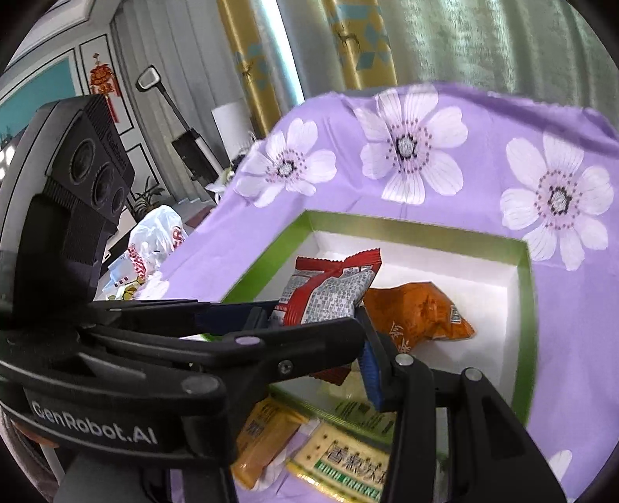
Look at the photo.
1. how far behind the spot at (x=265, y=128), depth-wise, is the spot at (x=184, y=116) in inches?
9.8
2. Of the spot at (x=364, y=128) and the spot at (x=457, y=119), is the latter farther from the camera? True or false?
false
3. does the camera sit more than 3 inches from the spot at (x=297, y=382)
True or false?
true
4. Estimate how far from the lens the spot at (x=367, y=211) is. Measure in inches.
15.5
5. What's the as-the-crow-flies distance from the spot at (x=457, y=119) to the spot at (x=297, y=382) in inches?
17.4
